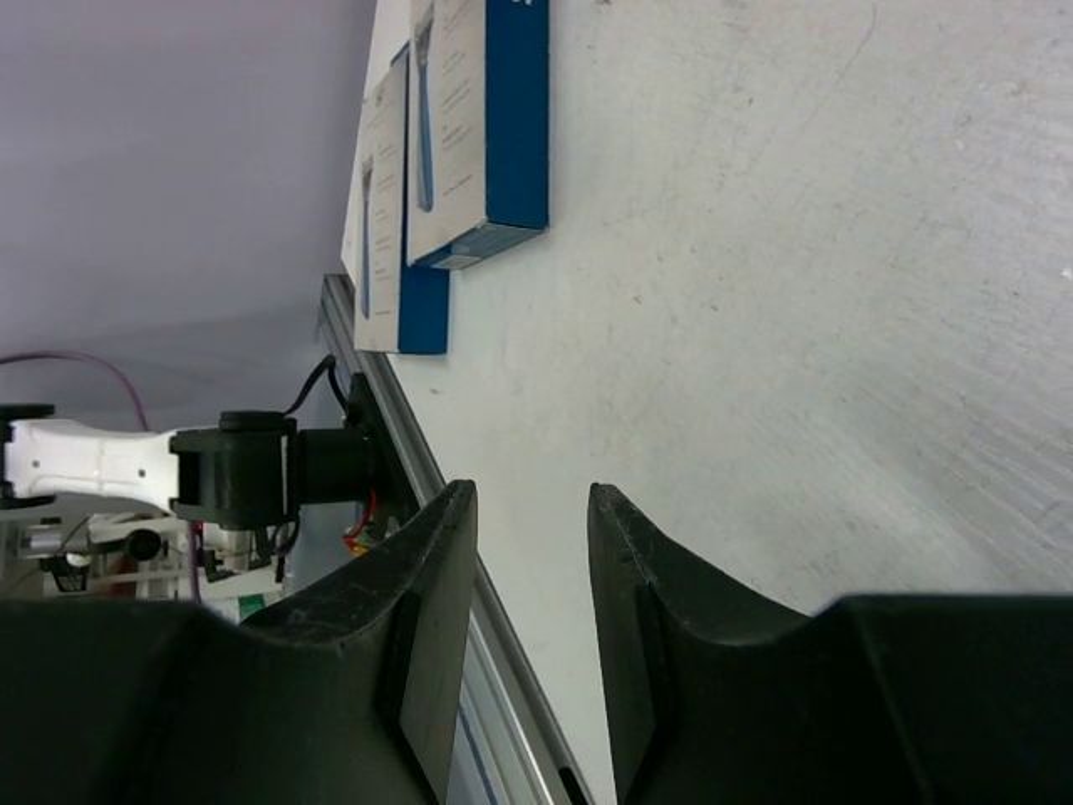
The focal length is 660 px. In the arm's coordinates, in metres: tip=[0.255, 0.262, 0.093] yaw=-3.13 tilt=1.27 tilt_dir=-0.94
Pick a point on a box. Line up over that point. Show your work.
Box: at (399, 302)
Where the gripper would land: (797, 468)
Gap right in the picture: about -0.271 m
Gap up in the picture: about 0.085 m
Picture right, in the arm's axes = (cos(yaw), sin(yaw)) = (cos(-3.13), sin(-3.13)) = (-1.000, -0.012)
Picture up, in the arm's axes = (-sin(yaw), cos(yaw)) = (0.012, -1.000)
Move = gap right * picture right + gap up * picture up = -0.271 * (-1.000, -0.012) + 0.085 * (0.012, -1.000) = (0.272, -0.082) m
Goal = tip + move = (0.255, 0.262) + (0.272, -0.082) = (0.527, 0.180) m
Length of the move = sqrt(0.272^2 + (-0.082)^2) = 0.284 m
Lined up before moving (within 0.02 m)? 0.284 >= 0.02, so no
